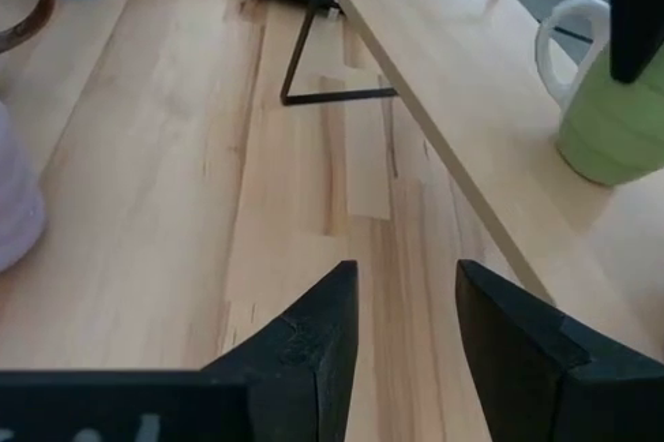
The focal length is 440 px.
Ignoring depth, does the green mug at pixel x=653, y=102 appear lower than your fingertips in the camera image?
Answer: no
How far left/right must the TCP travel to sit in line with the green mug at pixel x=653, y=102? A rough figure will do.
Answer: 140 millimetres right
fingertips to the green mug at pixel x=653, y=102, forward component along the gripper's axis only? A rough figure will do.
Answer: 142 millimetres
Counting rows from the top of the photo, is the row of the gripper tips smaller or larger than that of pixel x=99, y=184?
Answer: larger
